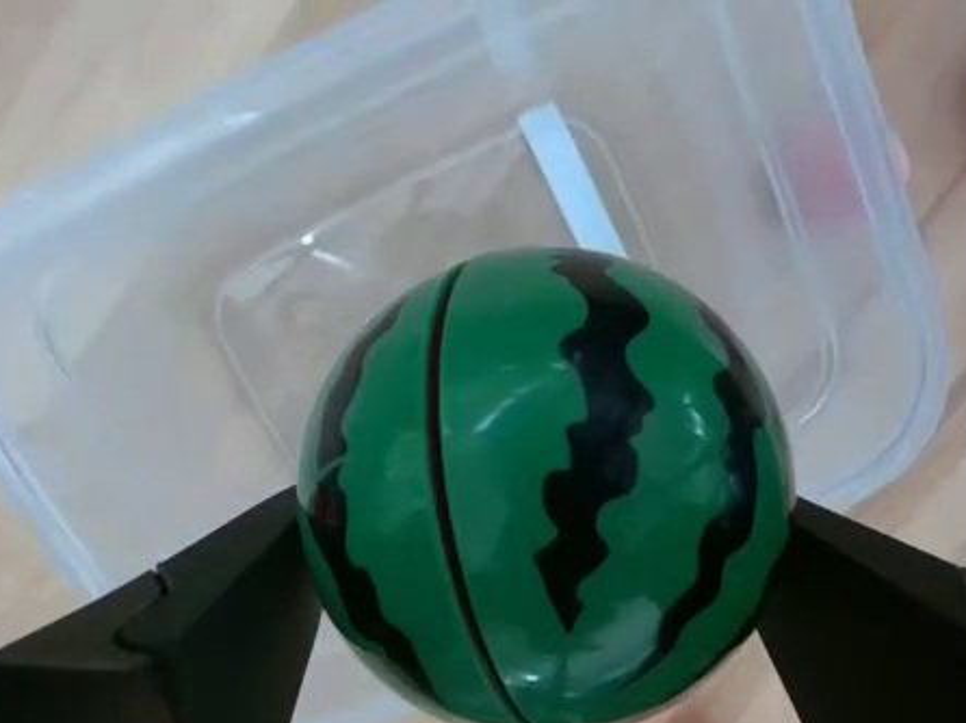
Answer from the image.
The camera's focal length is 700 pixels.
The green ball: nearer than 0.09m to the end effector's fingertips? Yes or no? Yes.
